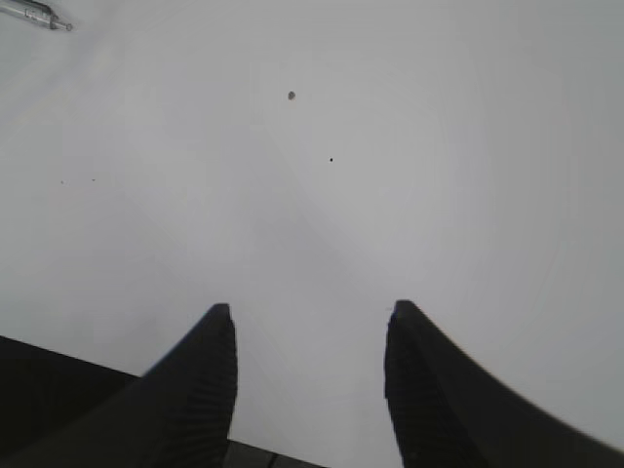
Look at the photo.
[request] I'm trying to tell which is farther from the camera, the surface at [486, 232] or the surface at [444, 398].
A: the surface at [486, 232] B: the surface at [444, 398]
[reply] A
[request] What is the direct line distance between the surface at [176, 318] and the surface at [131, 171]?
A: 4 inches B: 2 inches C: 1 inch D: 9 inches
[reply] A
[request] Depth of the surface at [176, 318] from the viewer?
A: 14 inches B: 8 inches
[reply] A
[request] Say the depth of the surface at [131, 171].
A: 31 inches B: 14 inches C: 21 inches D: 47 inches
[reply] B
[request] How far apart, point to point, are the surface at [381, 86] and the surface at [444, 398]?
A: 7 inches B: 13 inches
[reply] B
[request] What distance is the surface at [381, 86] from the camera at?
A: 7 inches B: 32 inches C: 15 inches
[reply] C
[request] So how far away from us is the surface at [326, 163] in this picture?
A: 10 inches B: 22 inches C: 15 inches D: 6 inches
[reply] C
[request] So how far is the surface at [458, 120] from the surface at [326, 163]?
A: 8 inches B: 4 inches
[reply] B
